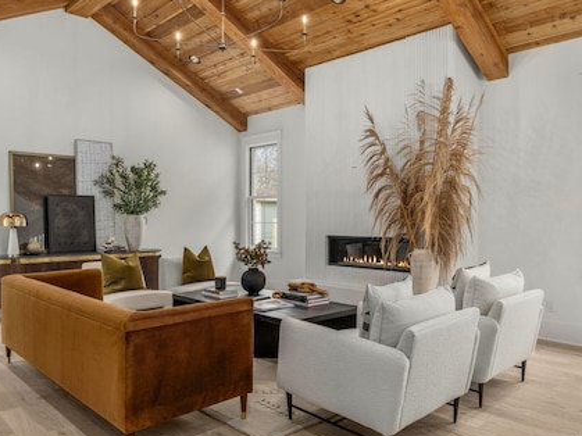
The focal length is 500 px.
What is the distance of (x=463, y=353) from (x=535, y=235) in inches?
110

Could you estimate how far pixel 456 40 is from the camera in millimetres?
5001

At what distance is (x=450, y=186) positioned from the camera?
4.85 m

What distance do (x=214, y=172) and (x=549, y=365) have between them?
5.25 metres

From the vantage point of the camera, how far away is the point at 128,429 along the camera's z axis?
7.79 feet

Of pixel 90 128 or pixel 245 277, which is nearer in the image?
pixel 245 277

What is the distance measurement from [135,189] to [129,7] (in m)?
2.31

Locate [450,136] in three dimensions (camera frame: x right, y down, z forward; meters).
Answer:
(1.51, -0.77, 4.82)

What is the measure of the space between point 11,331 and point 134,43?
14.6 feet

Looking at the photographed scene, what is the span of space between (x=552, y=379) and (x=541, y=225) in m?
1.77

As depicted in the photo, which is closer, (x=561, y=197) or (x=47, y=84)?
(x=561, y=197)

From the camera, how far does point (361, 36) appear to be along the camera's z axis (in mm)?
5533

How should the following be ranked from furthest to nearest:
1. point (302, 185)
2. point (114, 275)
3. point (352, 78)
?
point (302, 185) > point (352, 78) > point (114, 275)

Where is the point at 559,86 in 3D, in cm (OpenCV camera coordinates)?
(256, -126, 492)

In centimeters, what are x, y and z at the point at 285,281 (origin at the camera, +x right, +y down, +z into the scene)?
(-9, 93, 736)

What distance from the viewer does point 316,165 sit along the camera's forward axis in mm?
6247

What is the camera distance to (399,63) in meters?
5.40

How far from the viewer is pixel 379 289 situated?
275 centimetres

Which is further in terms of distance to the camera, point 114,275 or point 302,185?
point 302,185

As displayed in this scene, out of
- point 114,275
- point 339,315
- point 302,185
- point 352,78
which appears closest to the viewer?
point 339,315

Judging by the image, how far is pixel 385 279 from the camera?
5.51m

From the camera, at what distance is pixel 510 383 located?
3.71 m

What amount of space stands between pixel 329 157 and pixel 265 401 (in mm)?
3496
